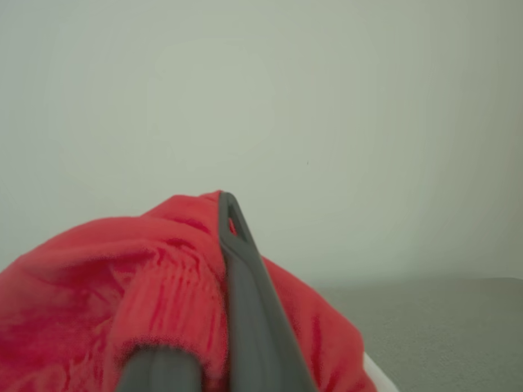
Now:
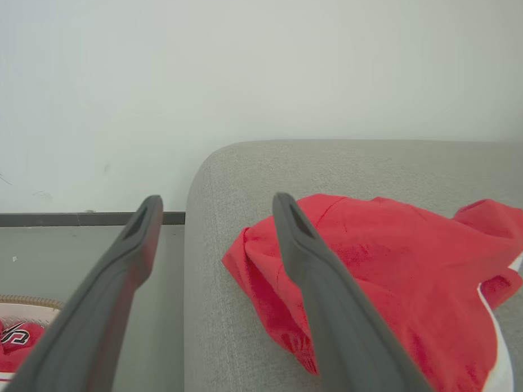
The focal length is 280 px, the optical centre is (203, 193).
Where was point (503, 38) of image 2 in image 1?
[386, 191]
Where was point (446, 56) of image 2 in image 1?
[343, 204]
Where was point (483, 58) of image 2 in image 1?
[374, 205]
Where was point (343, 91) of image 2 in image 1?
[264, 231]
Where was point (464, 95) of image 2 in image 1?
[366, 233]
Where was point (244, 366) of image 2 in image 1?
out of view
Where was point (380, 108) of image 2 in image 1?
[298, 244]
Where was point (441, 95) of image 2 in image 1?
[346, 233]
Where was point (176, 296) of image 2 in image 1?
out of view
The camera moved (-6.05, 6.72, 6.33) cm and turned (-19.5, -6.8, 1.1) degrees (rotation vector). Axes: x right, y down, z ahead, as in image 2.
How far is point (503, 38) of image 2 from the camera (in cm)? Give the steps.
Same point in image 1: (386, 191)
Lens distortion: too large to triangulate
Estimated depth ≈ 47.3 cm
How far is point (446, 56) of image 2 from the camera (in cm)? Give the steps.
Same point in image 1: (343, 204)
Lens distortion: too large to triangulate
Estimated depth ≈ 49.4 cm
